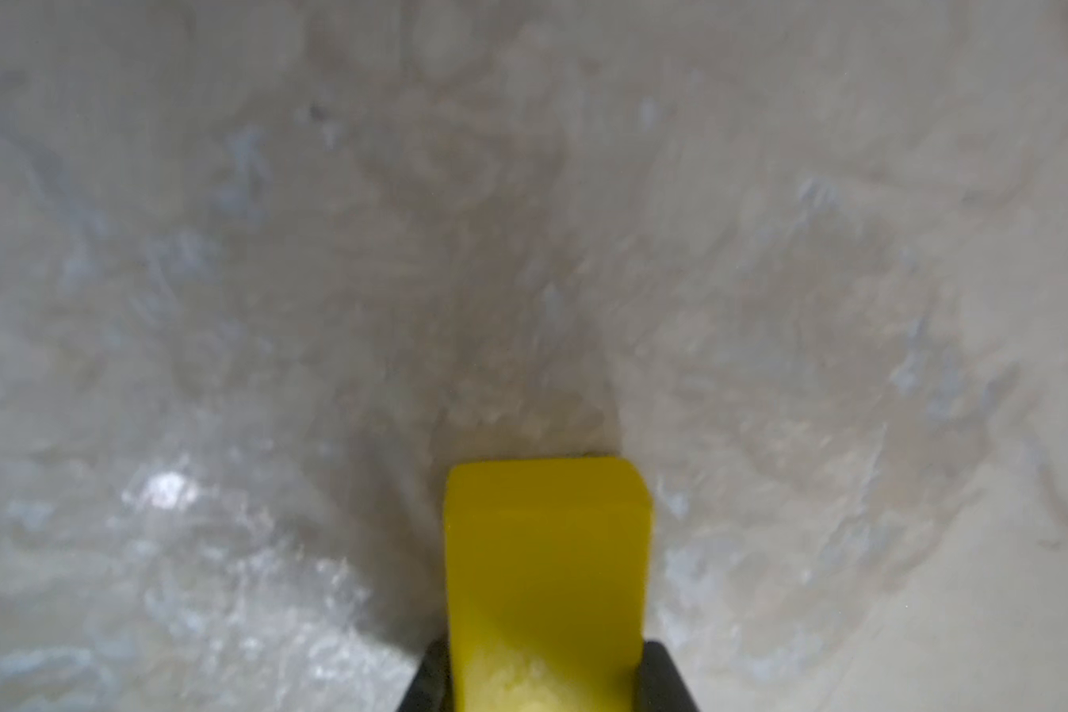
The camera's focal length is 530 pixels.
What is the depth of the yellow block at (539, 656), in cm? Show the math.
True span ~ 2.7 cm
Edge pixels: (451, 656), (639, 656)
Span in the image = 639 - 451 = 188 px
Depth = focal length * true span / span in the image = 530 * 2.7 / 188 = 7.6 cm
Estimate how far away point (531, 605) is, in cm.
7.5
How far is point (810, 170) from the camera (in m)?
0.078
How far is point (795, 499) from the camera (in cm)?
9.8
